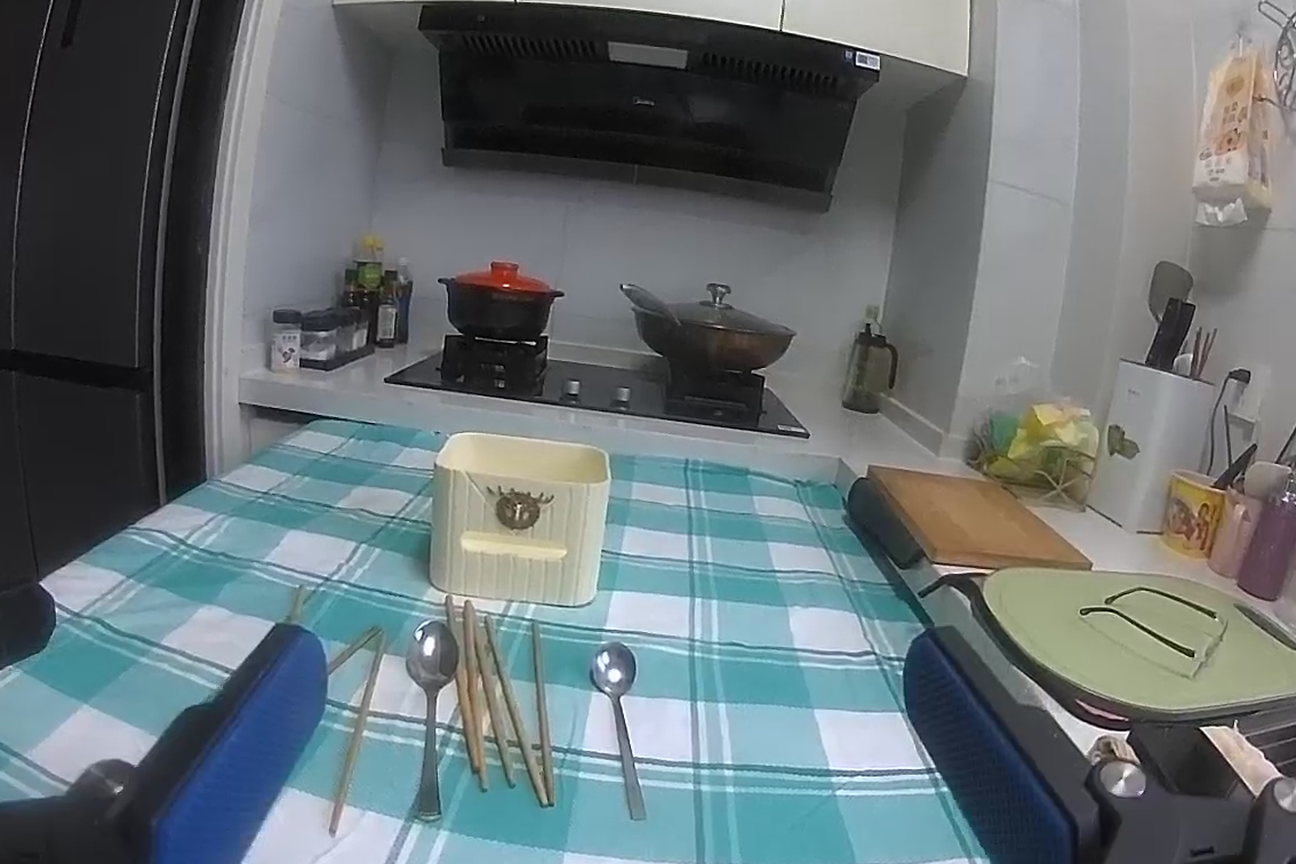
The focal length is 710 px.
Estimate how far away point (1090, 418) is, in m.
0.888
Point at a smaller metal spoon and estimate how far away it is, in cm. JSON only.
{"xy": [430, 654], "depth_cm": 49.6}
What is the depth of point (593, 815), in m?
0.377
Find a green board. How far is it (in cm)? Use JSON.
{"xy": [1160, 648], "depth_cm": 45.4}
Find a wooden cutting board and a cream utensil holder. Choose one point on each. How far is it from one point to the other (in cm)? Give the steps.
Wooden cutting board: at (964, 519), depth: about 75.5 cm
Cream utensil holder: at (519, 509), depth: about 60.6 cm
Difference in the image plane: about 49.9 cm
Depth difference = 75.5 - 60.6 = 14.9 cm
Straight-line distance = sqrt(difference in the image plane^2 + depth difference^2) = sqrt(49.9^2 + 14.9^2) = 52.1 cm
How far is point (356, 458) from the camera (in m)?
0.943
